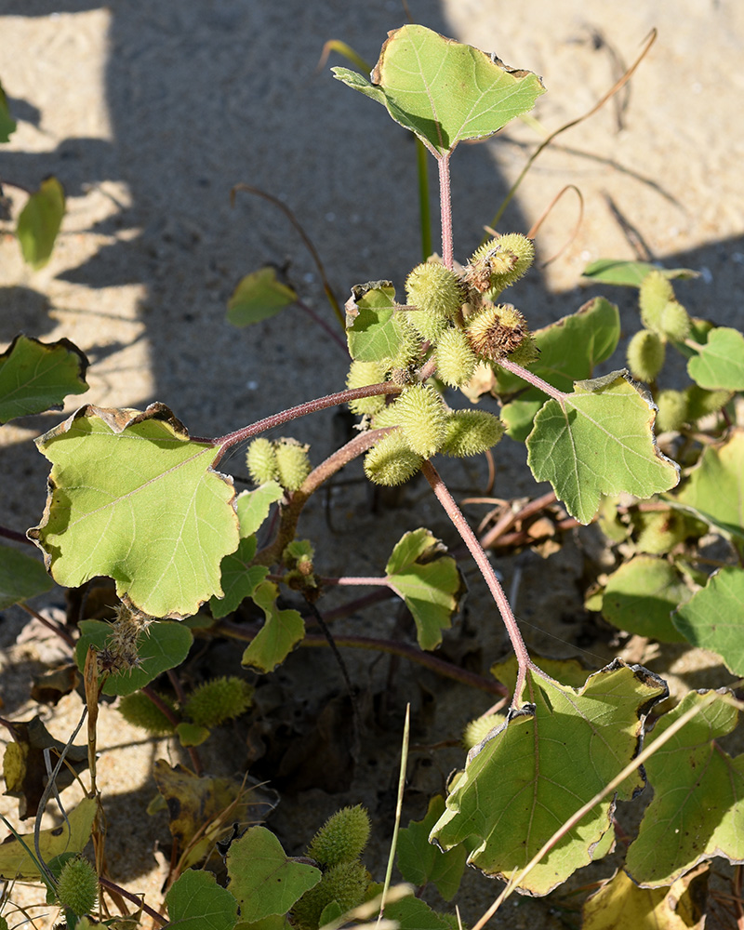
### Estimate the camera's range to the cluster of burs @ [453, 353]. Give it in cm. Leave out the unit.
36.9

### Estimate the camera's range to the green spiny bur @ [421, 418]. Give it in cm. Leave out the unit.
36.9

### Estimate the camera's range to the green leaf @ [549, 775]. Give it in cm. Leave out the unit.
37.1

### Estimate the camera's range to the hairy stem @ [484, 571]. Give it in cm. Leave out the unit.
37.5

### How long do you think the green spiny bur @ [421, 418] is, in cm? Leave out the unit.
2.1

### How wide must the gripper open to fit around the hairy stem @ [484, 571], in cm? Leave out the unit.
0.3

